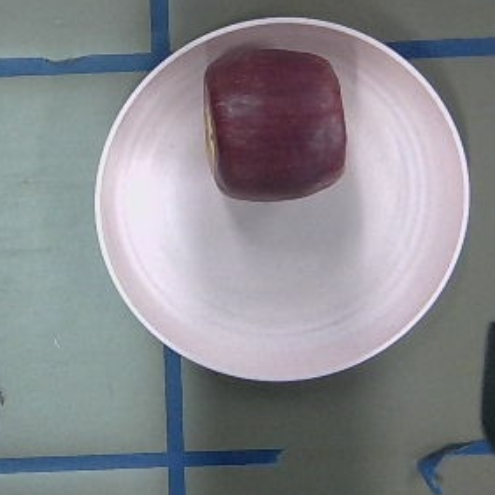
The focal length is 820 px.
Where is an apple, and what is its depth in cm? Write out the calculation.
Pixel: (276, 120)
Edges: (275, 48), (275, 200)
Size in pixels = 200 - 48 = 152 px
Actual size ≈ 7.4 cm
Distance from the camera = focal length * actual size / size in pixels = 820 * 7.4 / 152 = 39.9 cm
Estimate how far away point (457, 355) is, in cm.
47.5
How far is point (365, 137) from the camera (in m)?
0.448
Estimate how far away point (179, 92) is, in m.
0.437
